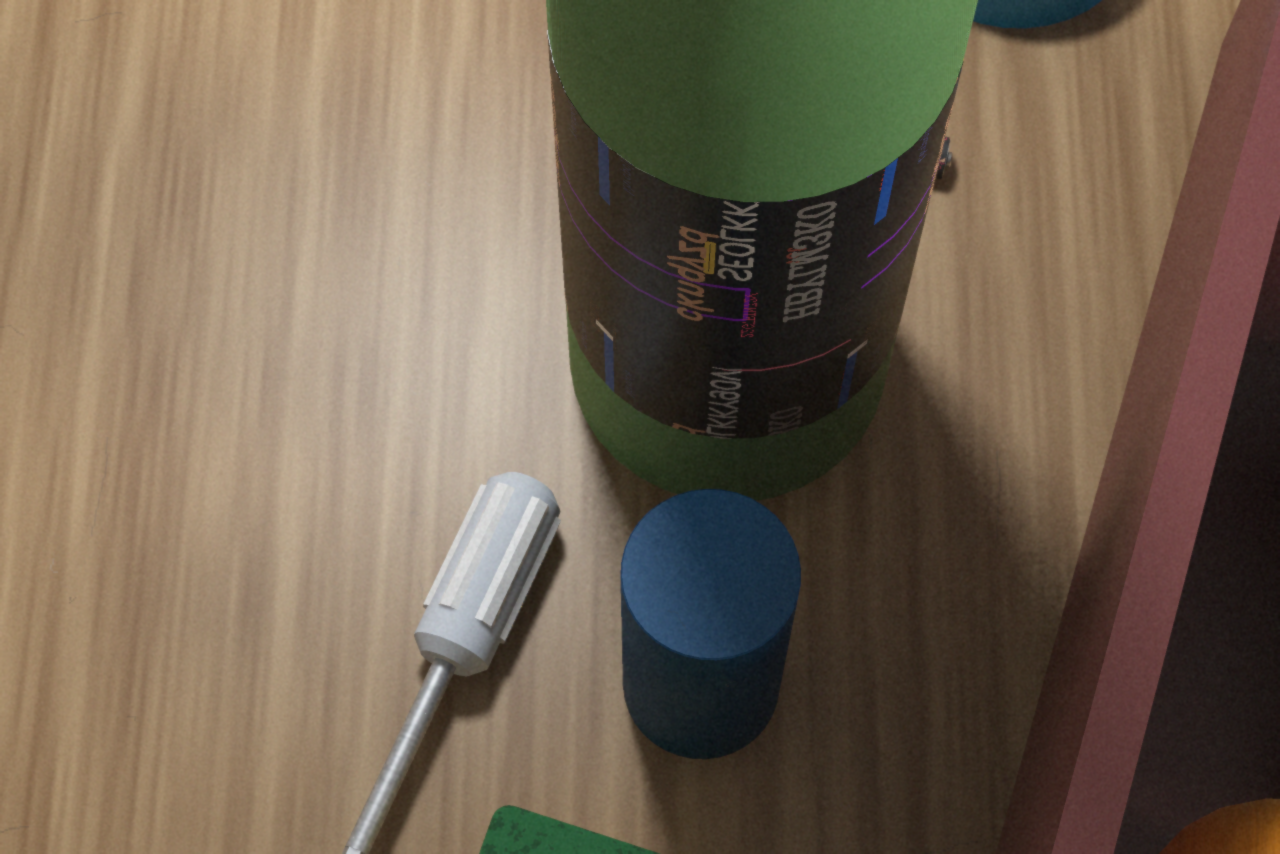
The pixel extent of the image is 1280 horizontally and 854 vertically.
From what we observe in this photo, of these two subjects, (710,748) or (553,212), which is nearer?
(710,748)

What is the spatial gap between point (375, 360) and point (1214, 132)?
202 mm

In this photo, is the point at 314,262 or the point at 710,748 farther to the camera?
the point at 314,262

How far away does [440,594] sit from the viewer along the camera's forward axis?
52.8 cm

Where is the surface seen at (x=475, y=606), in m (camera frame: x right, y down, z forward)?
(-0.036, 0.040, 0.525)

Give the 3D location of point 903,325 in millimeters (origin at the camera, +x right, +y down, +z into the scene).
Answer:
(63, -24, 571)

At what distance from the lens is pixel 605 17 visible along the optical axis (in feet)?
1.260

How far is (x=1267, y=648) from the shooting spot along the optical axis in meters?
0.538

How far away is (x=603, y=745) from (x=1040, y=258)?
0.529 feet

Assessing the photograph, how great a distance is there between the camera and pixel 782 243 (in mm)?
431

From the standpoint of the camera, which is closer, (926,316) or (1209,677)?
(1209,677)

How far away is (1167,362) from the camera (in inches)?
18.60

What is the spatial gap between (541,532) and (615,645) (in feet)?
0.102

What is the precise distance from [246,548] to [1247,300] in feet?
0.777

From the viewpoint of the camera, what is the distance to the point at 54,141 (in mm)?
590

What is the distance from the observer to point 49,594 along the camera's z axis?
54.5 centimetres

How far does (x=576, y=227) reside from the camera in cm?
46.9

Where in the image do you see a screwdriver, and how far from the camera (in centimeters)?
[467, 615], 52.4 centimeters
